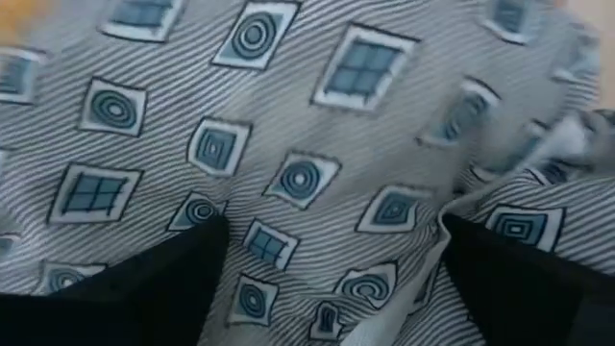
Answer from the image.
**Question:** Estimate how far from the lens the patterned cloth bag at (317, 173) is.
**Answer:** About 9.9 cm

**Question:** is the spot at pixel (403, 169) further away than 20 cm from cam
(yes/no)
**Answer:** No

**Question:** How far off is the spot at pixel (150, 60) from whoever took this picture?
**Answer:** About 10.1 cm

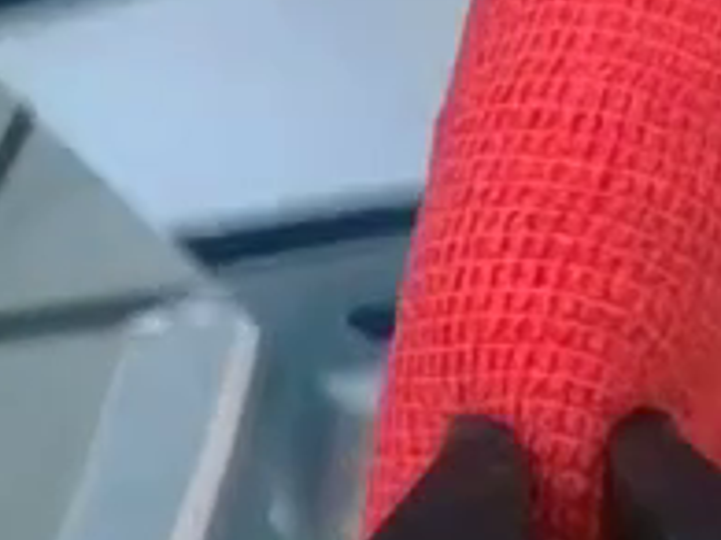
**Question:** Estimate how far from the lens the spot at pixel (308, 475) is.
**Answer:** About 31.2 cm

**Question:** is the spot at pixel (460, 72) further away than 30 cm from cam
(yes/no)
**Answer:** No

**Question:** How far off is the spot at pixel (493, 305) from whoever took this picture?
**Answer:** About 10.8 cm

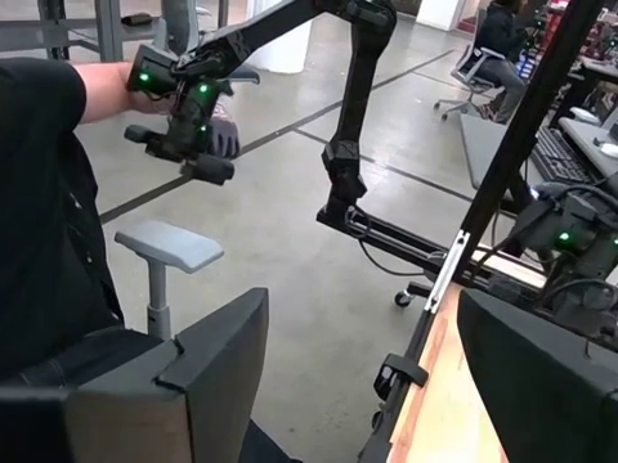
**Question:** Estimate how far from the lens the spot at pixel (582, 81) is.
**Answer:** About 316.0 cm

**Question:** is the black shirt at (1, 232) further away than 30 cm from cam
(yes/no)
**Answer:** Yes

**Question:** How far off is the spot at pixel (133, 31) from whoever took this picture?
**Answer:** About 327.4 cm

